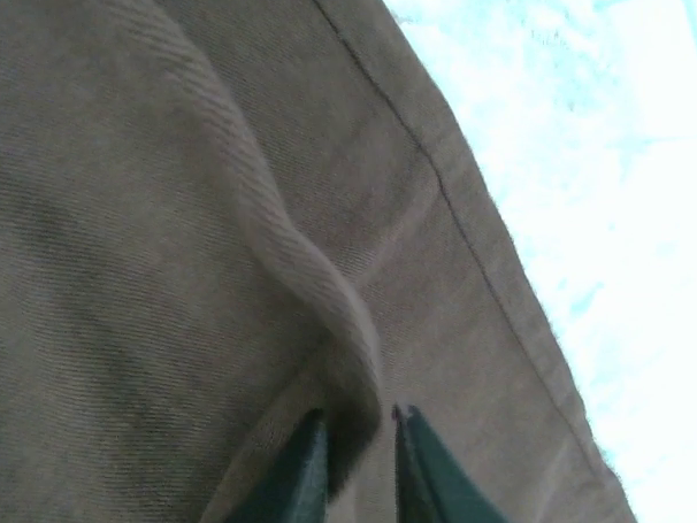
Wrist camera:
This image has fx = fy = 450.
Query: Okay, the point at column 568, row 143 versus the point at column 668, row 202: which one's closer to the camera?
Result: point at column 568, row 143
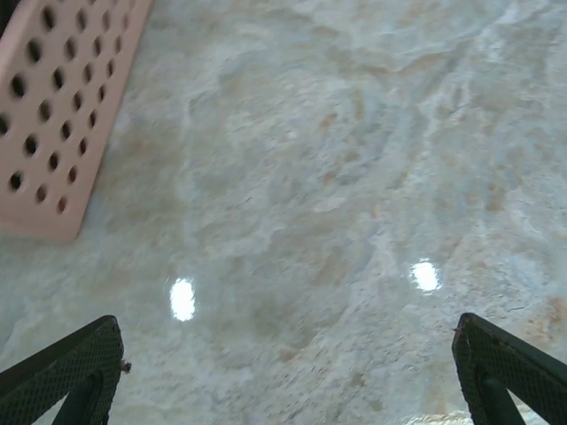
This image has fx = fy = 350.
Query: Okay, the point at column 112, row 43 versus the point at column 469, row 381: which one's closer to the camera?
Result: point at column 469, row 381
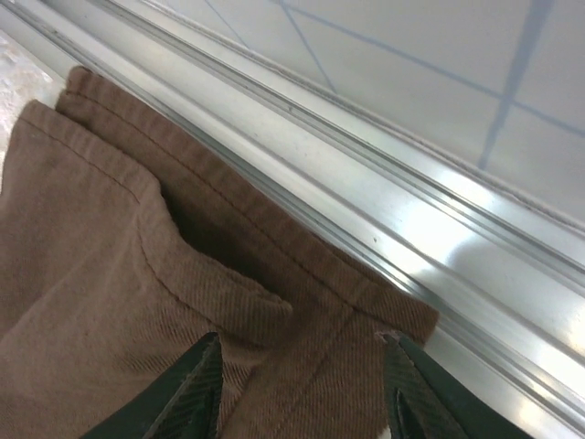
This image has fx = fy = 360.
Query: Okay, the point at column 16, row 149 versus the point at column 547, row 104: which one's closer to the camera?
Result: point at column 547, row 104
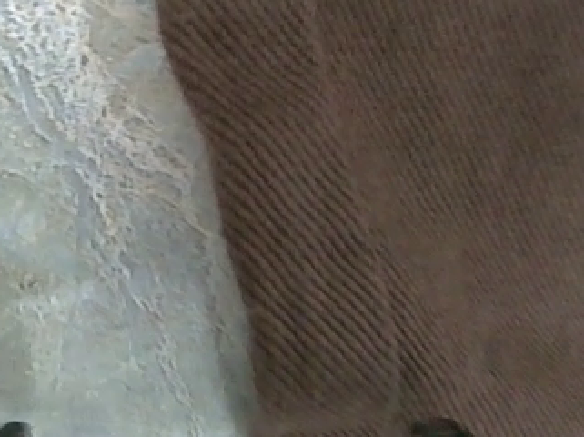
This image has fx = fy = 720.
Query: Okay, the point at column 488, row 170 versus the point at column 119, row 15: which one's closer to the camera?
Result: point at column 119, row 15
